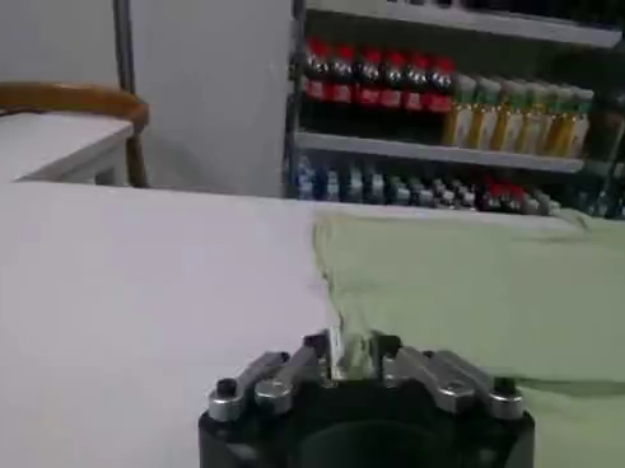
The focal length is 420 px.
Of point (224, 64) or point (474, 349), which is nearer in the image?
point (474, 349)

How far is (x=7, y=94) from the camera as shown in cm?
132.5

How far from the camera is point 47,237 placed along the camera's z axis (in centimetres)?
37.3

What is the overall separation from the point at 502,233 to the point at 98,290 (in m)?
0.409

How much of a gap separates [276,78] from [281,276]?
1467 millimetres

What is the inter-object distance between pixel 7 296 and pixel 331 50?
109.3cm

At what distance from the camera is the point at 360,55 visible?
1201mm

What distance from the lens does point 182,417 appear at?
0.211 metres

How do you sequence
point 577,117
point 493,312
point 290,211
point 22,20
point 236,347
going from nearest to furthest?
point 236,347 → point 493,312 → point 290,211 → point 577,117 → point 22,20

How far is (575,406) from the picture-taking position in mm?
237

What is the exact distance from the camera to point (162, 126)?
175.3cm

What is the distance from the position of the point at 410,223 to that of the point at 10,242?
383mm

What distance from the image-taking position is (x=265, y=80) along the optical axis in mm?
1669

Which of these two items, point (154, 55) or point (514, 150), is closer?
point (514, 150)

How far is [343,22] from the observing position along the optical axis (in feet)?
4.554

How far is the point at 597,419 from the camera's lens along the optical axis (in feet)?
0.754

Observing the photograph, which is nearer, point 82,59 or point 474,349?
point 474,349

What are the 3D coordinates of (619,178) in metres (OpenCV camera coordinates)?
(0.899, -0.162, 1.192)

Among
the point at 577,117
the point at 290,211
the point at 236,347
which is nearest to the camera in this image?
the point at 236,347

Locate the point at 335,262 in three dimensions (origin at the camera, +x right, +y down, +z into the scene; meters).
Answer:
(0.021, 0.026, 0.375)

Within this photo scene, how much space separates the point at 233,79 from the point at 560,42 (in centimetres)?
118.2

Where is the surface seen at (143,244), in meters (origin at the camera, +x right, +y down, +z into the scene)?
(-0.149, 0.010, 0.376)

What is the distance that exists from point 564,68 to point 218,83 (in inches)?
49.71
